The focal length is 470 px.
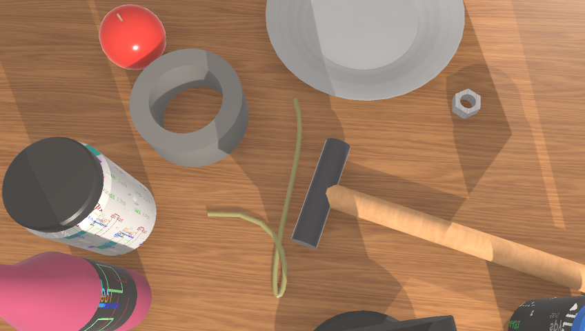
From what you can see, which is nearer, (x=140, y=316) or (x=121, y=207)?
(x=121, y=207)

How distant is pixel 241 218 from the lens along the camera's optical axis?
487mm

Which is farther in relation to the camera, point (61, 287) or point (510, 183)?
point (510, 183)

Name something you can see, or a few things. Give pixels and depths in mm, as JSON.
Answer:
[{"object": "jar", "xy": [77, 197], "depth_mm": 357}, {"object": "nut", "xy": [470, 98], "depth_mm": 508}]

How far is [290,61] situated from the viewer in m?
0.516

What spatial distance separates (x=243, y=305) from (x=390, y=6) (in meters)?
0.372

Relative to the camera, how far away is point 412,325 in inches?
9.57

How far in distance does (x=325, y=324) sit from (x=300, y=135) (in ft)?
0.640

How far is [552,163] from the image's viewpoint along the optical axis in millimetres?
489

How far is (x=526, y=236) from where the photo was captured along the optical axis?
0.468 m

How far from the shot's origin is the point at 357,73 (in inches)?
20.62

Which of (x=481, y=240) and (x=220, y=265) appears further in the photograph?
(x=220, y=265)

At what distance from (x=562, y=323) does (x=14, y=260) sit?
504 mm

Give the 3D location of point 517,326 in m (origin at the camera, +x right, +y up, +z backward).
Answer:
(0.200, -0.143, -0.420)

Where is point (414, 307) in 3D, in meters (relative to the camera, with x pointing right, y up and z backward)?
(0.117, -0.137, -0.452)

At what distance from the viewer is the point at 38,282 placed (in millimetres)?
301

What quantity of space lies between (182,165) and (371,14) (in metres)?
0.277

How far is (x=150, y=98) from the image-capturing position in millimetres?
485
